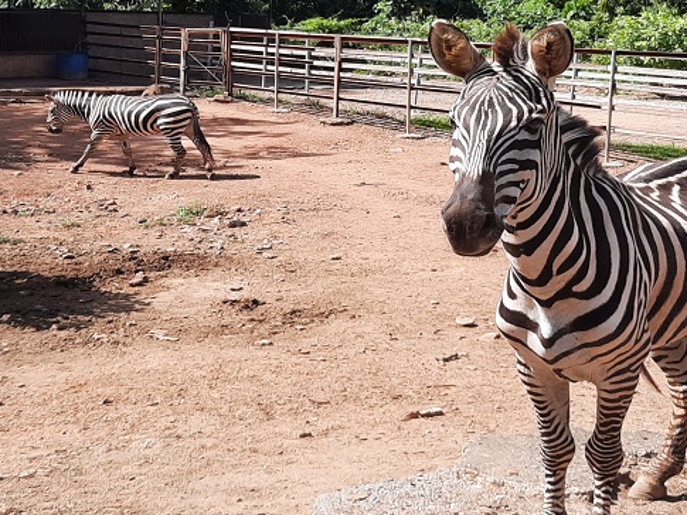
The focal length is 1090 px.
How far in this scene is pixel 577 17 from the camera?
1104 inches

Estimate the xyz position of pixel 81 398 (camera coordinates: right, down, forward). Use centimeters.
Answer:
(-139, 75, 584)

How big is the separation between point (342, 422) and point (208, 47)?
17.9m

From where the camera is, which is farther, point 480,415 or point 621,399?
point 480,415

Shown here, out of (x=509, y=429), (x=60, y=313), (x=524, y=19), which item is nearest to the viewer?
(x=509, y=429)

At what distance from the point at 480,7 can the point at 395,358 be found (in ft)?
84.9

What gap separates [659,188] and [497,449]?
1.30m

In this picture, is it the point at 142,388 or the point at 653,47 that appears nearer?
the point at 142,388

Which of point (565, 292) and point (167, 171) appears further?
point (167, 171)

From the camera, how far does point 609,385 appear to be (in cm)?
330

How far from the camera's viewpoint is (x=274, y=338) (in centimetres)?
686

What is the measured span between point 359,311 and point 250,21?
21240 millimetres

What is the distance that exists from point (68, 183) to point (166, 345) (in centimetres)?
584

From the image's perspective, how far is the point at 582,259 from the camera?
3.20m

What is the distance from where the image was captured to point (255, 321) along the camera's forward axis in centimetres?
721

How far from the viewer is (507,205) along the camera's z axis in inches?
113

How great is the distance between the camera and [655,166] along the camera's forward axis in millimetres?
4631

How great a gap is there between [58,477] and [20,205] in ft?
21.1

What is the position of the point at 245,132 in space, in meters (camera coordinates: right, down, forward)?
(-1.49, -1.91, 16.48)

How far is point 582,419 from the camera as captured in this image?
17.4 feet

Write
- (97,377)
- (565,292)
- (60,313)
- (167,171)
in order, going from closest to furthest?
1. (565,292)
2. (97,377)
3. (60,313)
4. (167,171)

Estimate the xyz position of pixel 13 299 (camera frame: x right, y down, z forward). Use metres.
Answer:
(-2.32, 0.29, 7.67)

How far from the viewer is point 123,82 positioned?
79.0 feet
